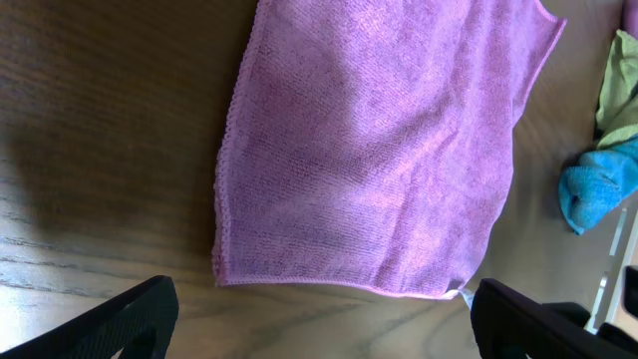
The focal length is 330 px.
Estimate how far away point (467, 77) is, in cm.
25.5
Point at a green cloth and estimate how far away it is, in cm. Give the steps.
Pixel: (616, 115)
Edges: (617, 35), (617, 143)
Apparent span = 143 - 35 = 108 px
Physical span ~ 16.7 cm
Depth = focal length * physical span / apparent span = 330 * 16.7 / 108 = 51.0 cm
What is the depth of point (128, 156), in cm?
12.7
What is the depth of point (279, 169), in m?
0.168
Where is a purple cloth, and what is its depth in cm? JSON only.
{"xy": [384, 84], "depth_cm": 20.4}
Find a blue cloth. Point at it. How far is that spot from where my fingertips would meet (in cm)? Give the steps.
Where the fingertips would meet: at (318, 294), depth ~ 9.5 cm
Blue cloth: at (599, 182), depth ~ 43.3 cm
Ahead = object depth - fingertip depth = 43.3 - 9.5 = 33.8 cm
Right of the fingertips ~ 37.7 cm
Down from the fingertips ~ -3.0 cm
Distance = sqrt(ahead**2 + right**2 + down**2) = sqrt(33.8**2 + 37.7**2 + (-3.0)**2) = 50.7 cm
